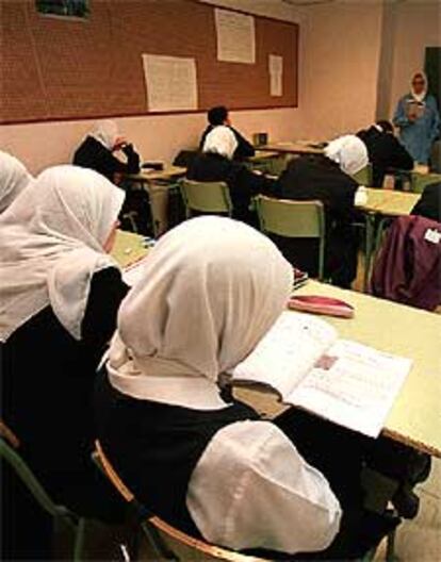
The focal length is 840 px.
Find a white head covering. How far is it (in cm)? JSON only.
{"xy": [197, 312], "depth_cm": 135.0}
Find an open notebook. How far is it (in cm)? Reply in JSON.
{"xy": [325, 372], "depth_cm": 175.7}
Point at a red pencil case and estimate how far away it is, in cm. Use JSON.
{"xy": [321, 306], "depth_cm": 207.9}
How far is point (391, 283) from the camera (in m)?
2.636
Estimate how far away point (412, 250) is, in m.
2.574
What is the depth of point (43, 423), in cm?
180.4
